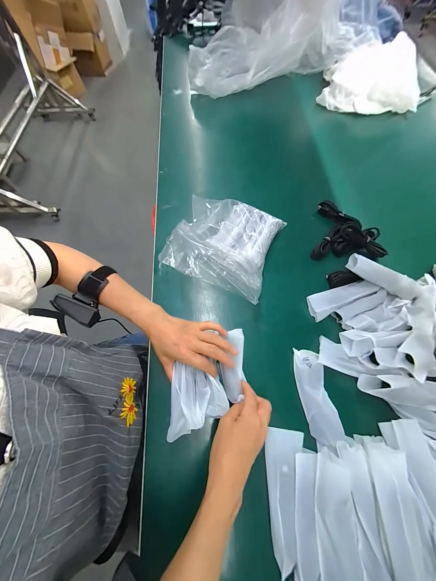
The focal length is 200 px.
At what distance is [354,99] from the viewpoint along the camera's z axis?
649 millimetres

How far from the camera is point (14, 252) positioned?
254 mm

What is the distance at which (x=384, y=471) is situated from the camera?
0.849ft

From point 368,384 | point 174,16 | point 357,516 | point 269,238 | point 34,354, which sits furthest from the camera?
point 174,16

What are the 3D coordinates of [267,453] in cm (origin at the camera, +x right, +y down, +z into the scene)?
(7.8, 25.8, 31.9)

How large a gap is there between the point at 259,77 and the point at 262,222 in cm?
60.7

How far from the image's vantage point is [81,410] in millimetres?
245

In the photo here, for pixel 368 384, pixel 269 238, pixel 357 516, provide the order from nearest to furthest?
pixel 357 516, pixel 368 384, pixel 269 238

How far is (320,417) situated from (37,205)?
1888 mm

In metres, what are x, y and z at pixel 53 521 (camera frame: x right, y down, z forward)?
(-0.143, 0.201, 0.175)

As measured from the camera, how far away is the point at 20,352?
19.7cm

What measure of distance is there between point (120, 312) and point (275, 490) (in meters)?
0.36

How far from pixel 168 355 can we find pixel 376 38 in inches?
44.95

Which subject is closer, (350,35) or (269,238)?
(269,238)

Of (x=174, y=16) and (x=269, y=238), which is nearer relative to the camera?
(x=269, y=238)

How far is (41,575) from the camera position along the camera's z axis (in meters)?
0.17

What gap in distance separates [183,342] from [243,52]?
3.081 ft

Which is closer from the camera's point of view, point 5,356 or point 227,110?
point 5,356

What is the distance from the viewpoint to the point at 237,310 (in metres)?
0.42

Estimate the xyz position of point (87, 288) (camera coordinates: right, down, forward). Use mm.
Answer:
(-215, -3, 332)

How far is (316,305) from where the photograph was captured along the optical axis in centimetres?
39.8

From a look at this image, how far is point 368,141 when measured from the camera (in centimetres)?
72.4

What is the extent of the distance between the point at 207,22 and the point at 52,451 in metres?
1.55
